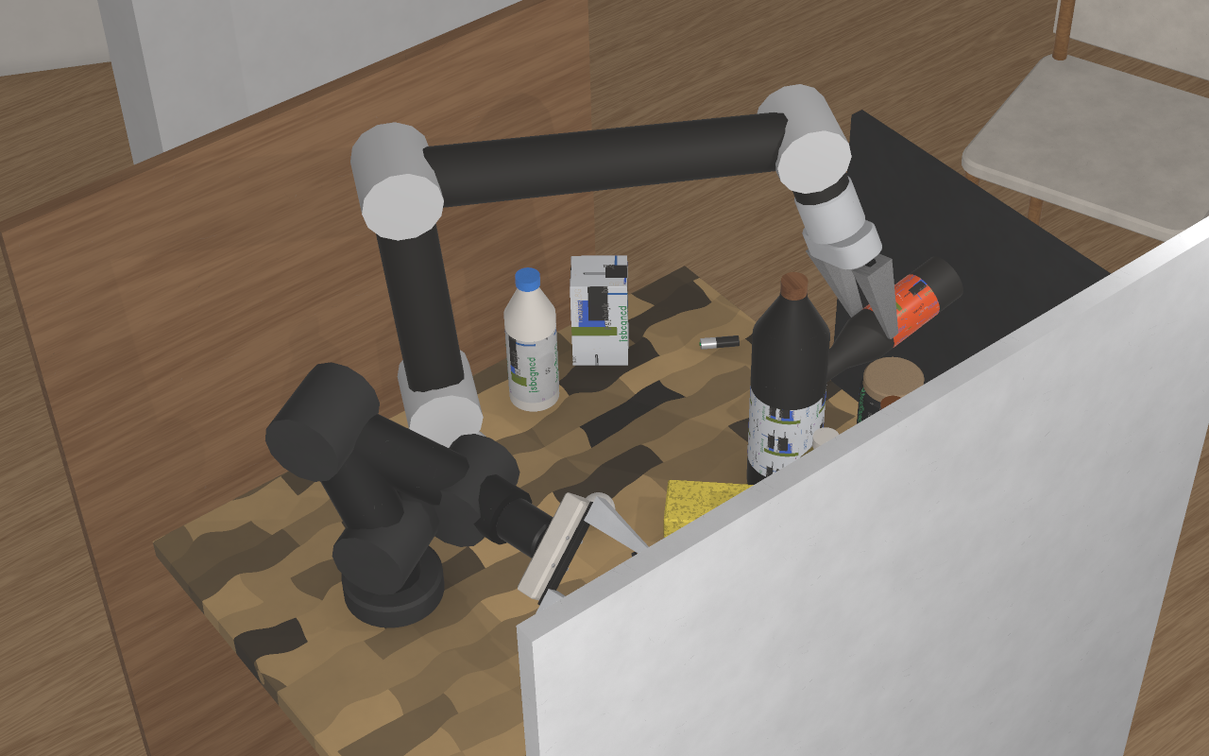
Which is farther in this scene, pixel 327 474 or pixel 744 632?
pixel 327 474

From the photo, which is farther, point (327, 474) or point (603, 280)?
point (603, 280)

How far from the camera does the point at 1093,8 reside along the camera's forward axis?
3.752 meters

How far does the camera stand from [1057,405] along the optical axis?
180.0 centimetres

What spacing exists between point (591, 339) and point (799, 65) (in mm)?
2269

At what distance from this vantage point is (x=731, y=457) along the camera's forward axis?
2.453m

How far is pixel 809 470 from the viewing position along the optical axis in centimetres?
160.1

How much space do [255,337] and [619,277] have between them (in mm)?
488

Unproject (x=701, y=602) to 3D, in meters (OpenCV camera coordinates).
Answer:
(0.077, 0.179, 1.598)

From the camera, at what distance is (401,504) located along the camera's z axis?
2.221m

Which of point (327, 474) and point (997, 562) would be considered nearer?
point (997, 562)

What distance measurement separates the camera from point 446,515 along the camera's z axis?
88.49 inches

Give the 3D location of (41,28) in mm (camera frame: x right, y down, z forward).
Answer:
(-1302, -807, 4636)

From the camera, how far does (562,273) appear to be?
9.586ft

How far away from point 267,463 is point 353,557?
1.893 feet

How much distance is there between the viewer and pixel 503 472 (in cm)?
226.9

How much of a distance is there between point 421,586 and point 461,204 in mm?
438
